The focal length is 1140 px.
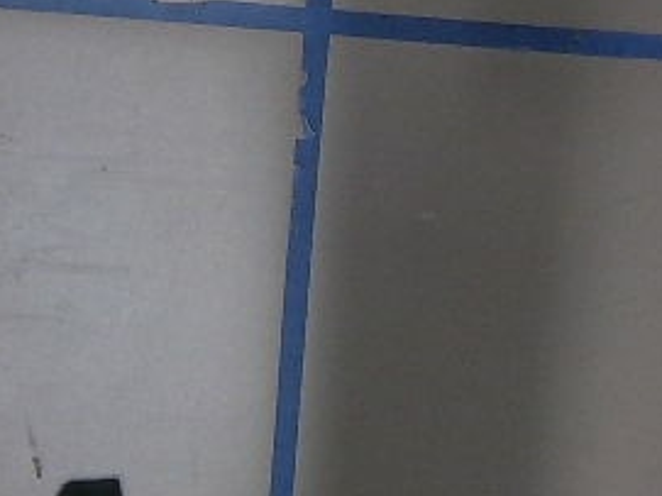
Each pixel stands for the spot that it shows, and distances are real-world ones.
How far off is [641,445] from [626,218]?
0.328 ft

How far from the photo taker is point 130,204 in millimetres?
452

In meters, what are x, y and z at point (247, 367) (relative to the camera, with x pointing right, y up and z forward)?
(-0.034, -0.049, 0.471)

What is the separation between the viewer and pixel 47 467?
48.2cm

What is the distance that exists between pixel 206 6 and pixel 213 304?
0.387 ft

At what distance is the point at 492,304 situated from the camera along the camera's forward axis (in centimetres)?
46.4

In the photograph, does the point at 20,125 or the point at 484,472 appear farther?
the point at 484,472

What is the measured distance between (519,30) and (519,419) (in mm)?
161

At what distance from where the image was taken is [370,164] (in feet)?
1.471

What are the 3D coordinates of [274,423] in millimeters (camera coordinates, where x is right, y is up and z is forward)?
(-23, -73, 477)

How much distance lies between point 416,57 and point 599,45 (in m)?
0.071

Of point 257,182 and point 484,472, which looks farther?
point 484,472

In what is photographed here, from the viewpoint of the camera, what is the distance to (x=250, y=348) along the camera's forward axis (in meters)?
0.468

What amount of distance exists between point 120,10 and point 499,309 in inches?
7.45

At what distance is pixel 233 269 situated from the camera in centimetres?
45.9

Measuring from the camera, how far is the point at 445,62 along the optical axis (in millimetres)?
438

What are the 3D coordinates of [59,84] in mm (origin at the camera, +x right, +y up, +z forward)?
(-103, 62, 439)

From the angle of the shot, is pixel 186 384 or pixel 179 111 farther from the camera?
pixel 186 384

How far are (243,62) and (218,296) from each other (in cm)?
9.5

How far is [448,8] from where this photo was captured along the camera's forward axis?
43.3cm

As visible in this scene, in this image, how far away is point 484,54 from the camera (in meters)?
0.437
